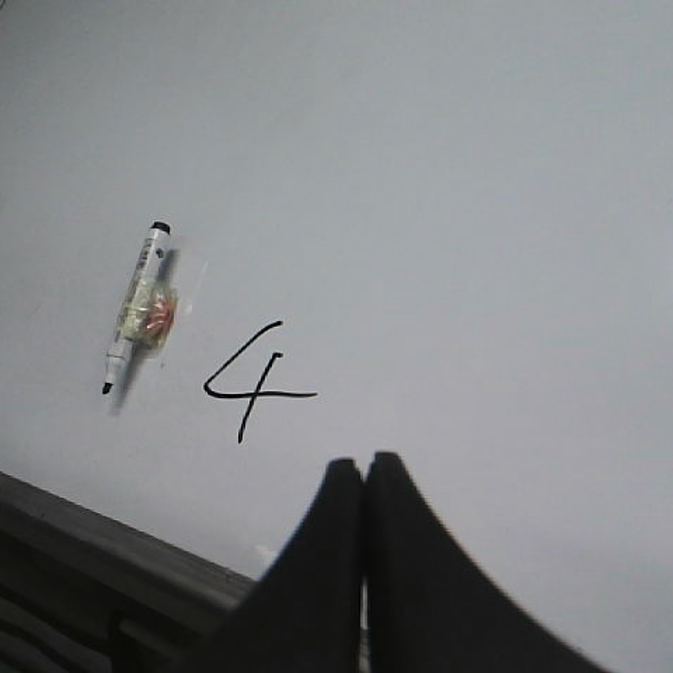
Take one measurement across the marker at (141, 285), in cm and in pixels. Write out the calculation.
Physical size ≈ 12.8 cm
Opposite edges: (106, 393), (162, 224)
Size in pixels = sqrt((162 - 106)^2 + (393 - 224)^2) = 178 px
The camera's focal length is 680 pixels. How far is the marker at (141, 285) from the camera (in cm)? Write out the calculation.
Distance from the camera = focal length * physical size / size in pixels = 680 * 12.8 / 178 = 48.9 cm
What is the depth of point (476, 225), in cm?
39.2
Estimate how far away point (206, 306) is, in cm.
48.0
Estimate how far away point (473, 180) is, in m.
0.407
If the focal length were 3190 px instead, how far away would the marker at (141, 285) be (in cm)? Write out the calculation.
Distance from the camera = focal length * physical size / size in pixels = 3190 * 12.8 / 178 = 229.4 cm
